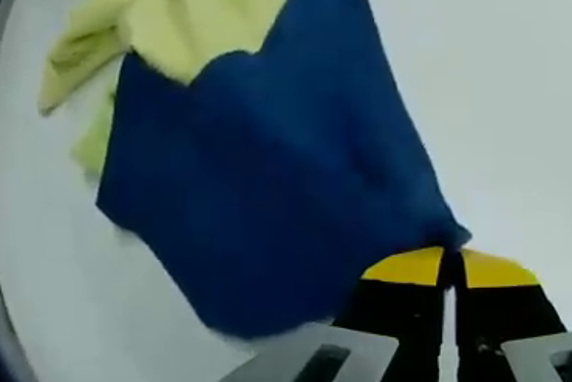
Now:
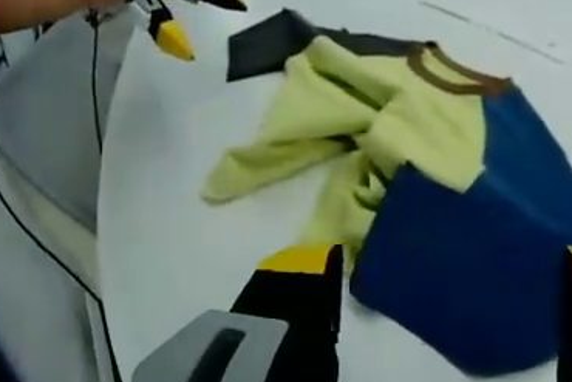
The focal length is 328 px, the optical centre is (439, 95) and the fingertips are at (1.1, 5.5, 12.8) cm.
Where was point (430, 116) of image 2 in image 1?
out of view
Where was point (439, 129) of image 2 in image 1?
[209, 6]
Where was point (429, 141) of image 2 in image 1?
[178, 22]
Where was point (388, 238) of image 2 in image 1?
[128, 147]
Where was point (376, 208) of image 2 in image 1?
[114, 107]
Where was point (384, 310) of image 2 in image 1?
[136, 231]
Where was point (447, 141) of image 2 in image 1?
[212, 20]
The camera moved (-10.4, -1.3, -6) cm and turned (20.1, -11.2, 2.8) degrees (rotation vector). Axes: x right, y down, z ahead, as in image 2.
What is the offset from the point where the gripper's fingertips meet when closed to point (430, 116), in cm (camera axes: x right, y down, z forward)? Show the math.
Same point in image 1: out of view, so can't triangulate
Estimated depth: about 23.8 cm
Right of the camera = (x - centre x) * depth / focal length = (430 - 439) * 23.8 / 328 = -0.7 cm
Down from the camera = (y - centre y) * depth / focal length = (116 - 95) * 23.8 / 328 = 1.5 cm
From the fingertips = (right, down, depth) - fingertips = (-0.7, 1.5, 23.8) - (1.1, 5.5, 12.8) = (-1.8, -4.0, 11.0) cm
Is that point where the fingertips would close? no
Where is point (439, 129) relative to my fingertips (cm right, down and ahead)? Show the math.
Same point in image 1: (209, 6)
Lens distortion: too large to triangulate
Estimated depth: about 23.3 cm
Right of the camera = (x - centre x) * depth / focal length = (439 - 439) * 23.3 / 328 = 0.0 cm
Down from the camera = (y - centre y) * depth / focal length = (129 - 95) * 23.3 / 328 = 2.4 cm
From the fingertips = (right, down, depth) - fingertips = (0.0, 2.4, 23.3) - (1.1, 5.5, 12.8) = (-1.1, -3.1, 10.5) cm
Is that point where the fingertips would close? no
